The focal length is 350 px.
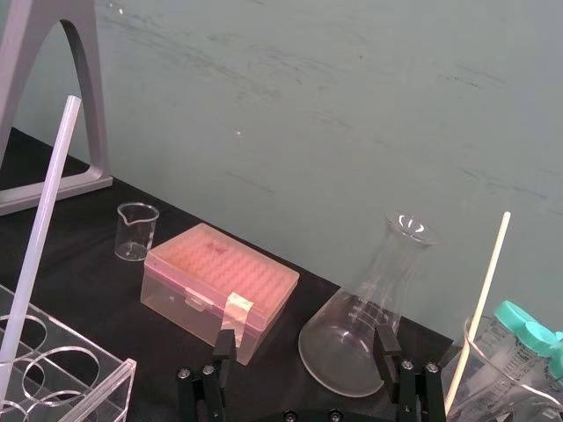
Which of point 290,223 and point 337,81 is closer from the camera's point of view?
point 337,81

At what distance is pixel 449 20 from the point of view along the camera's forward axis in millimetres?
524

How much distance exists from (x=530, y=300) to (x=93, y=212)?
2.331 feet

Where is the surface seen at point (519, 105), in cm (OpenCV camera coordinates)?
(36.2, -17.1, 52.9)

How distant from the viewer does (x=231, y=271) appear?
308 mm

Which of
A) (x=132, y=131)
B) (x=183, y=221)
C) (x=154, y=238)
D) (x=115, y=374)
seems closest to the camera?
(x=115, y=374)

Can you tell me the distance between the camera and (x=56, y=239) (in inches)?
13.66

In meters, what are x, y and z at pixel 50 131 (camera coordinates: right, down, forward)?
(-0.576, -0.210, 0.843)

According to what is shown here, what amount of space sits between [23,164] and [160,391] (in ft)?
1.25

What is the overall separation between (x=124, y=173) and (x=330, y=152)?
50.5 centimetres

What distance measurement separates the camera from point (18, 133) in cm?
51.9

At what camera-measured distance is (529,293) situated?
1.999ft

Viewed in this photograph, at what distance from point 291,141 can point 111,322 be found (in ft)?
1.56

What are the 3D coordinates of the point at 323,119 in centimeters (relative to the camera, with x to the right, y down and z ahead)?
(7.0, -17.9, 63.4)

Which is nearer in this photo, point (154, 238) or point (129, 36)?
point (154, 238)

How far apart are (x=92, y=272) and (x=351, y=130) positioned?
0.47 m

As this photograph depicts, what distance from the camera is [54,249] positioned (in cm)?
33.4

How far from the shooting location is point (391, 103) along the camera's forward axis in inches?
23.13

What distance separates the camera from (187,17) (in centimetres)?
65.6

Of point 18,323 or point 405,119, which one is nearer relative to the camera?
point 18,323

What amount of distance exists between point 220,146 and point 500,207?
0.53 m

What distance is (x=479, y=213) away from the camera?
59.6 centimetres

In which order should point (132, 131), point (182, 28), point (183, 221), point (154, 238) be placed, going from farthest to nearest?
point (132, 131) → point (182, 28) → point (183, 221) → point (154, 238)
